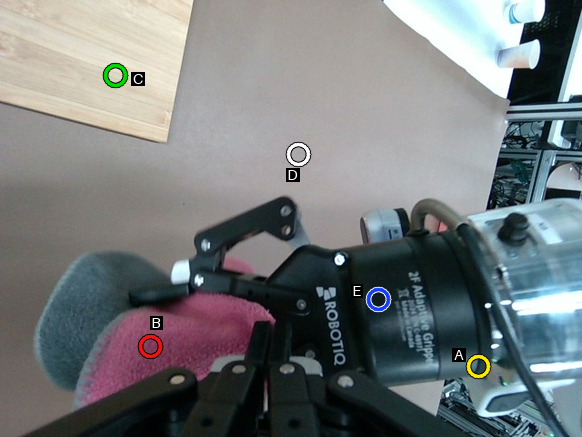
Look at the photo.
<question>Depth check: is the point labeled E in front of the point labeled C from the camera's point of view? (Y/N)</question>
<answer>Y.</answer>
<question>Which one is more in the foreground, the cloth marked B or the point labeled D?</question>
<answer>cloth marked B</answer>
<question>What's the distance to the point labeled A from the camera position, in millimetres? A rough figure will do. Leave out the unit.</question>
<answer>172</answer>
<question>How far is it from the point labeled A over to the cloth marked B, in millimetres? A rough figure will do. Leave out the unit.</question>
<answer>155</answer>
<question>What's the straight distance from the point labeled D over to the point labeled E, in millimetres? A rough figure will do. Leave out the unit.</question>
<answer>473</answer>
